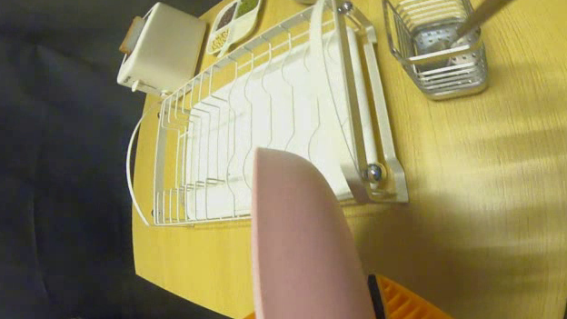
- What is the depth value of the spot at (x=210, y=144)? Answer in a sentence.
- Relative to the camera, the spot at (x=210, y=144) sits at a depth of 51.1 cm.
- Looking at this photo, would you say the spot at (x=522, y=192) is nearer to the camera than the spot at (x=152, y=146)?
- yes
- is the spot at (x=200, y=264) behind the spot at (x=284, y=88) depth-wise
- yes
- Work out how far the spot at (x=500, y=154) is from the camera's viewpoint. Answer in a sentence.
- The distance between the camera and the spot at (x=500, y=154) comes out to 21.5 cm.
- In the actual world, the spot at (x=522, y=192) is how far from the spot at (x=500, y=154)? Reply in plain English.
- Straight-line distance, the spot at (x=522, y=192) to the spot at (x=500, y=154): 4.5 cm.
- depth from camera for the spot at (x=497, y=289)
Answer in a sentence.
- Along the camera's viewing axis, the spot at (x=497, y=289) is 19.0 cm out.
- Compute the norm of the vector from the spot at (x=284, y=88) to the spot at (x=200, y=264). Answer in a sentence.
- The estimated distance from the spot at (x=200, y=264) to the spot at (x=284, y=88) is 36.6 cm.
- How far are the spot at (x=210, y=144) and the spot at (x=152, y=146) from each other? Answer in a sentence.
- As the crow flies, the spot at (x=210, y=144) to the spot at (x=152, y=146) is 30.9 cm.
